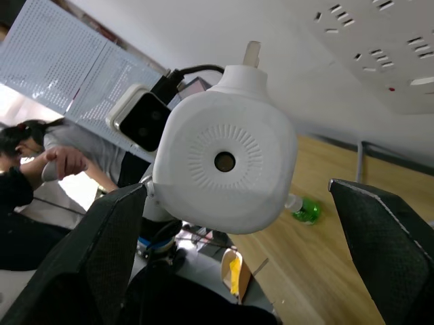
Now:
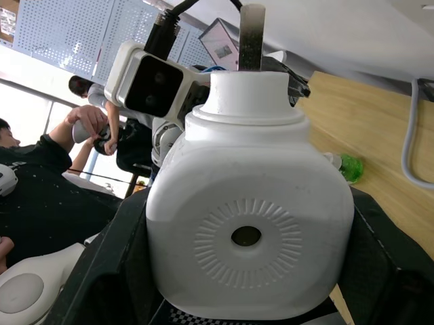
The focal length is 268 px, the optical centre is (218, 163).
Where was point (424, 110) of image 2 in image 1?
[367, 163]
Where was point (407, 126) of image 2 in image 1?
[356, 175]
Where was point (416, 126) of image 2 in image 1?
[362, 176]
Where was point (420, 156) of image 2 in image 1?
hidden
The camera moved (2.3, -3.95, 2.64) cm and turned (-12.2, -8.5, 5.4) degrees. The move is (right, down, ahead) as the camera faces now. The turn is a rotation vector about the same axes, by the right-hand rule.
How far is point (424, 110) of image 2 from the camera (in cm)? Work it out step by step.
In image 1: (367, 163)
Lens distortion: small
Corrected for the turn = (367, 163) rotated by (12.2, 8.5, -5.4) degrees = (426, 84)
Shift in y = 84 - 110 = -26 px
Pixels from centre = 84 - 163 = -79 px
Depth = (focal length × move down - pixels from centre × move ahead) / shift = (268 × (-3.95) - (-79) × 2.64) / (-26) = (-1058.6 - (-208.56)) / (-26) = -850.04 / (-26) = 32.7 cm
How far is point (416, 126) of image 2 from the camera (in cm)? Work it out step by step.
In image 1: (362, 176)
Lens distortion: small
Corrected for the turn = (362, 176) rotated by (12.2, 8.5, -5.4) degrees = (419, 99)
Shift in y = 99 - 126 = -27 px
Pixels from centre = 99 - 163 = -64 px
Depth = (focal length × move down - pixels from centre × move ahead) / shift = (268 × (-3.95) - (-64) × 2.64) / (-27) = (-1058.6 - (-168.96)) / (-27) = -889.64 / (-27) = 32.9 cm
